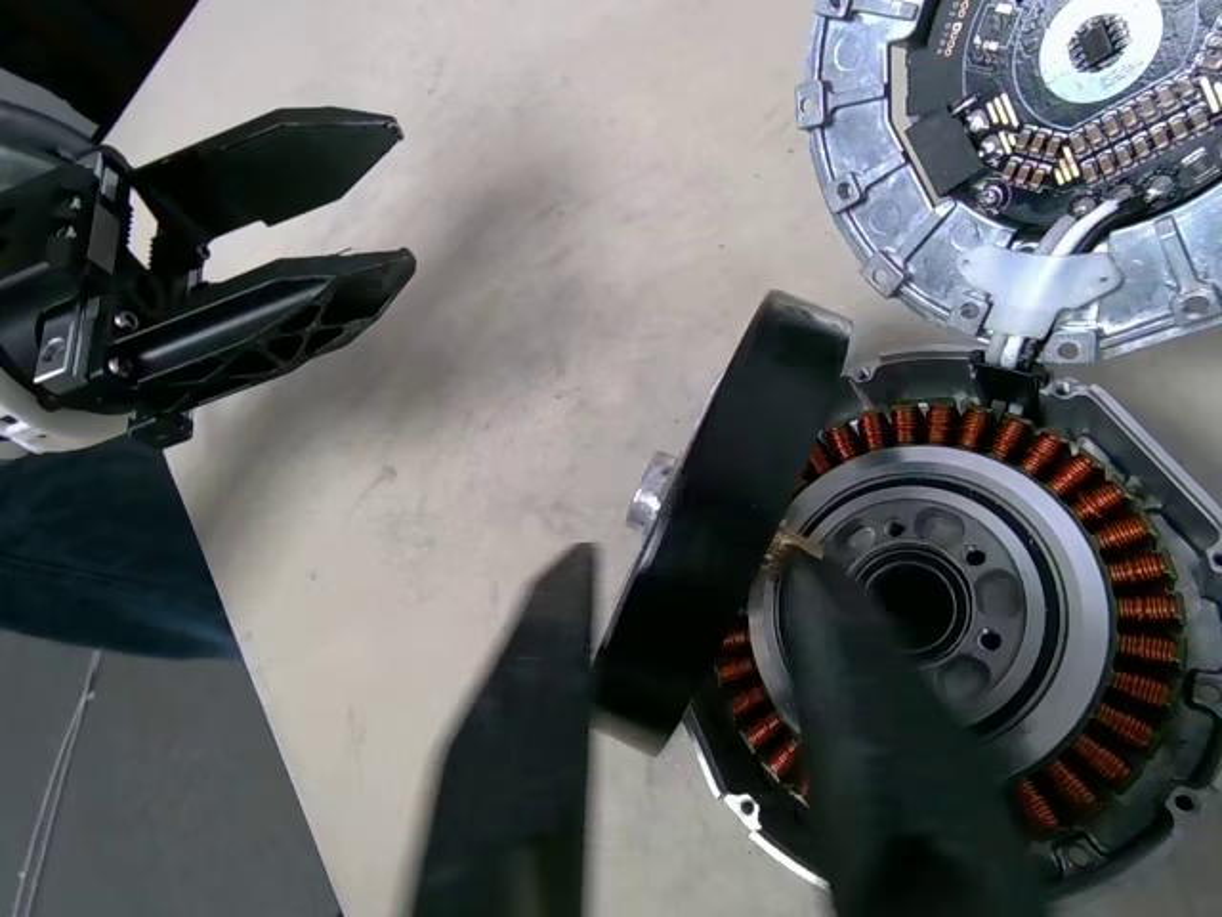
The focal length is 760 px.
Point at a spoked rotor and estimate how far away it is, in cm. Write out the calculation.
Pixel: (715, 505)
Endpoints: (663, 494), (765, 544)
Apparent span = sqrt((765 - 663)**2 + (544 - 494)**2) = 114 px
Actual span ~ 1.3 cm
Distance from the camera = focal length * actual span / apparent span = 760 * 1.3 / 114 = 8.7 cm
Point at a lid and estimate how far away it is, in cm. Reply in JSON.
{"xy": [1030, 174], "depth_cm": 11.2}
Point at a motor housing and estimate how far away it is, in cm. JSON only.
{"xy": [955, 633], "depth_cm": 11.5}
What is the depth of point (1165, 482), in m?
0.11
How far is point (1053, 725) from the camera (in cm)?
10.5
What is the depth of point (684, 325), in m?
0.19
